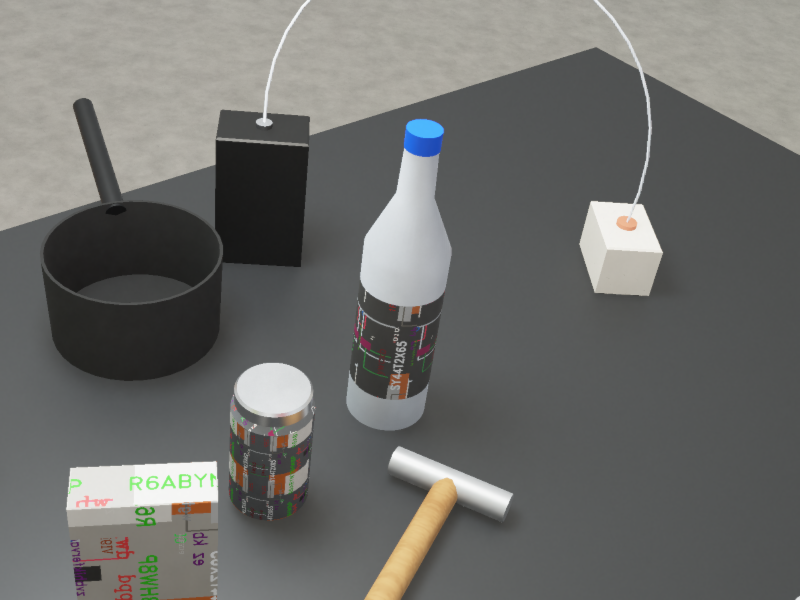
A string stretched from the bottle at pixel (401, 292) to the jar at pixel (270, 441) would measure 17 centimeters.
A string stretched from the pot at pixel (130, 271) to the hammer at pixel (431, 515) would measure 45 centimeters.
A string stretched from pixel (18, 358) to pixel (145, 221) would measure 19 centimeters.
A string stretched from pixel (79, 588) to pixel (394, 207) would measure 38 centimeters.
A string stretched from pixel (763, 170) to pixel (4, 155) would measure 182 centimeters.
